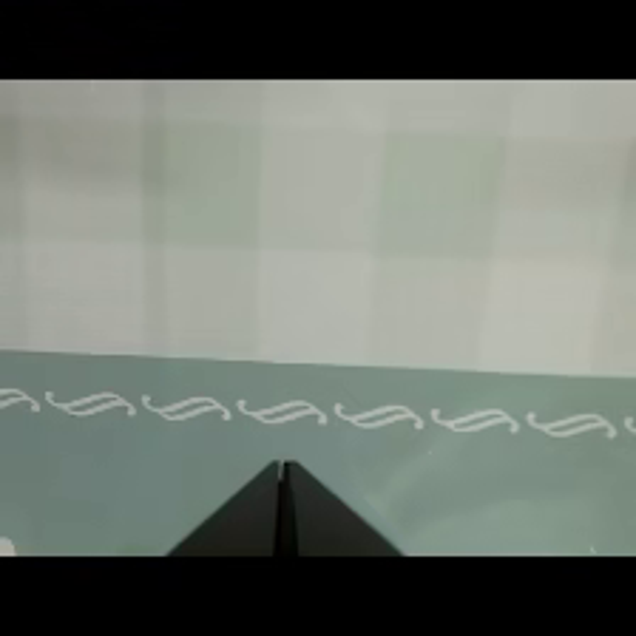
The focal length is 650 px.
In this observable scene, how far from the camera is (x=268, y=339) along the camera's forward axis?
251mm

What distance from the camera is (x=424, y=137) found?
0.751 ft

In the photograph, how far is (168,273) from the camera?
0.24m

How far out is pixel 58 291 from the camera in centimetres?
24.5

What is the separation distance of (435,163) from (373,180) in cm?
2.3

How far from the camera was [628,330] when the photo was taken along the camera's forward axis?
24.8 centimetres

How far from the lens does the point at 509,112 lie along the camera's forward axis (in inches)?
8.90

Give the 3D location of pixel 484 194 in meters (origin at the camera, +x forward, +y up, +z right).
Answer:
(0.235, 0.057, 0.075)

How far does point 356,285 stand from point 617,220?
0.10 metres

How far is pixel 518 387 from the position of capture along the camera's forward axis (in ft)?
0.83

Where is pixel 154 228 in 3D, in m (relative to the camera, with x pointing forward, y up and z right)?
(0.239, 0.046, -0.045)

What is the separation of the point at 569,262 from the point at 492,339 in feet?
0.13

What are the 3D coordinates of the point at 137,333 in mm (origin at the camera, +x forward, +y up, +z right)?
(250, 8, -53)

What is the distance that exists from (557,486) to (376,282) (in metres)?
0.11

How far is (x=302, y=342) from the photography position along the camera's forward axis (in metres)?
0.25

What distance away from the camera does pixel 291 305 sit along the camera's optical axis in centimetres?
24.8

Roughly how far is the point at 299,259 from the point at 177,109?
0.222 feet
